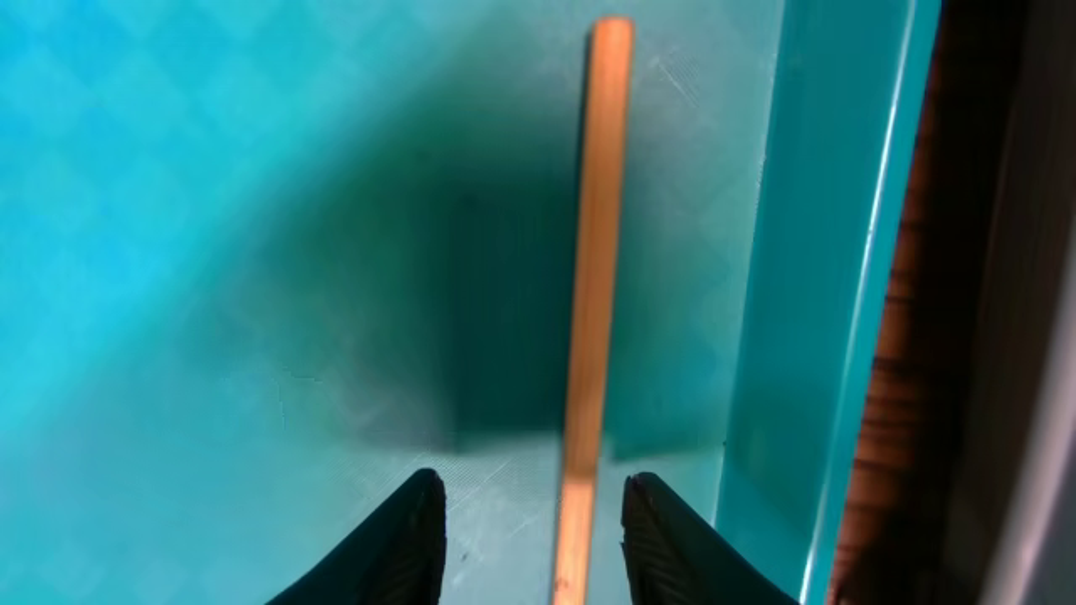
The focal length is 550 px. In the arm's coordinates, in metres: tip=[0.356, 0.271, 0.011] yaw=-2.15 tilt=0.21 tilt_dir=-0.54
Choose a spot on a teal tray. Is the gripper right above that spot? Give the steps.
Teal tray: pixel (290, 162)
Spot straight below the gripper: (533, 465)
Gap right in the image ≈ -0.044 m
Gap up in the image ≈ 0.058 m
Image right, in the arm's axes = (cos(yaw), sin(yaw)) = (cos(-2.15), sin(-2.15)) = (-0.547, -0.837)
Image up, in the arm's axes = (-sin(yaw), cos(yaw)) = (0.837, -0.547)
Move = gap right × image right + gap up × image up = -0.044 × (-0.547, -0.837) + 0.058 × (0.837, -0.547) = (0.073, 0.005) m
Goal = tip + move = (0.356, 0.271) + (0.073, 0.005) = (0.429, 0.276) m
Length of the move = √(0.073² + 0.005²) = 0.073 m
Lined up (within 0.02 m)? 0.073 ≥ 0.02, so no
